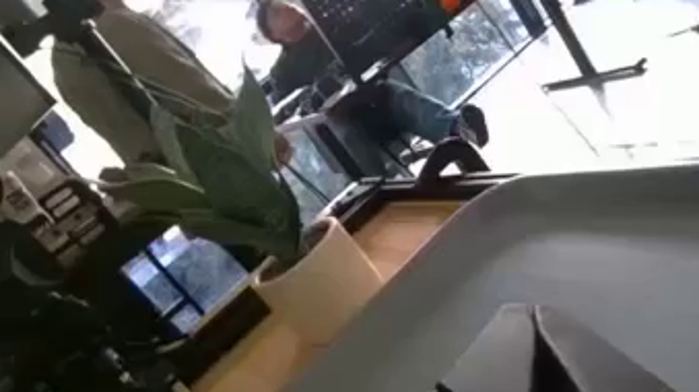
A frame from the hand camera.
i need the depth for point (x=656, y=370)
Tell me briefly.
The camera is 31.1 cm from point (x=656, y=370).
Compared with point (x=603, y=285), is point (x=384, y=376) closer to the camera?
no
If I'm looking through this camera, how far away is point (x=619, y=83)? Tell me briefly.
The camera is 305.2 cm from point (x=619, y=83).
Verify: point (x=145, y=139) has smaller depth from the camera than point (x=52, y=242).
no
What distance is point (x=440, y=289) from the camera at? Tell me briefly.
The camera is 53.6 cm from point (x=440, y=289).
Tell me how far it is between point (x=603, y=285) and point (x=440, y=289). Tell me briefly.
About 16.2 cm.
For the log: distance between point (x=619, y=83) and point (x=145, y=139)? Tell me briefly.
It's about 243.0 cm.
